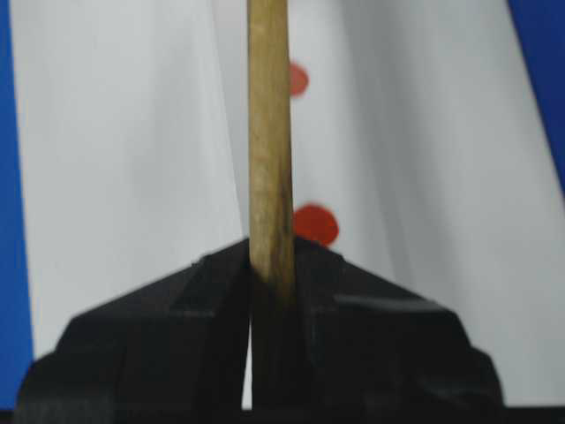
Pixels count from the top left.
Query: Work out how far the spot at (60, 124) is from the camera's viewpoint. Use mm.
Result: about 248 mm
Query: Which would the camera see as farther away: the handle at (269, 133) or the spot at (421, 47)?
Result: the spot at (421, 47)
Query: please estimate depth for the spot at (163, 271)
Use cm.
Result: about 23.5 cm
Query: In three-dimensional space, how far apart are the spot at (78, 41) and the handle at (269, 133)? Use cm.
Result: about 16.2 cm
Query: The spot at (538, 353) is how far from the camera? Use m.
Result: about 0.238 m
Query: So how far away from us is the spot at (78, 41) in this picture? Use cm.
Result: about 25.9 cm
